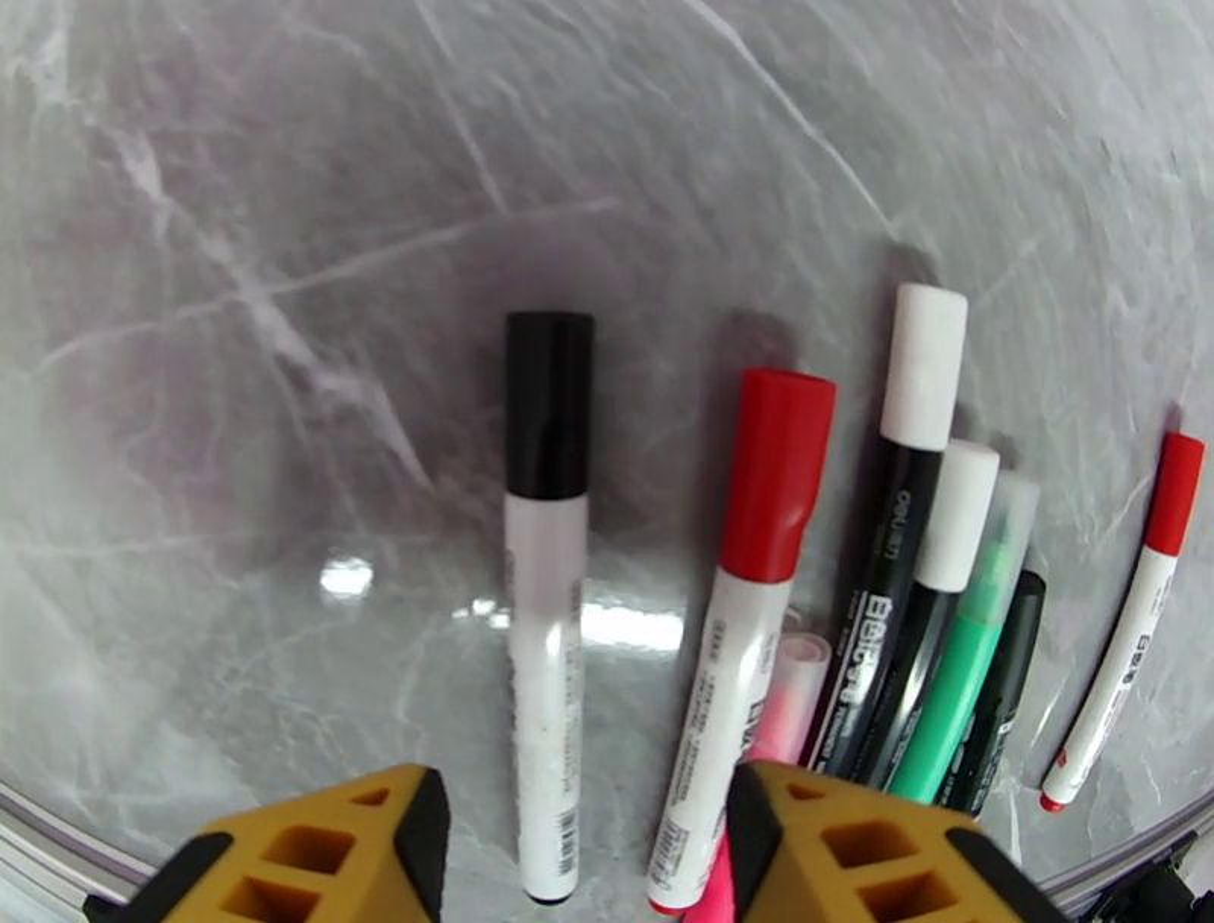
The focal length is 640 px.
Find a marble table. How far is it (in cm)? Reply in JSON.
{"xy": [229, 304], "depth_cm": 10.5}
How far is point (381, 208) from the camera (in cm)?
10.4
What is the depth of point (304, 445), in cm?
11.5
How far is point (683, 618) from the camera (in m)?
0.133
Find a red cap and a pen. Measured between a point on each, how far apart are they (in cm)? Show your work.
Red cap: at (776, 472), depth ≈ 10.9 cm
Pen: at (544, 685), depth ≈ 11.7 cm
Gap across the image ≈ 5.8 cm
Depth gap = 11.7 - 10.9 = 0.8 cm
Distance = sqrt(gap across the image^2 + depth gap^2) = sqrt(5.8^2 + 0.8^2) = 5.9 cm
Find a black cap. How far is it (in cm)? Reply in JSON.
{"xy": [548, 403], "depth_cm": 10.2}
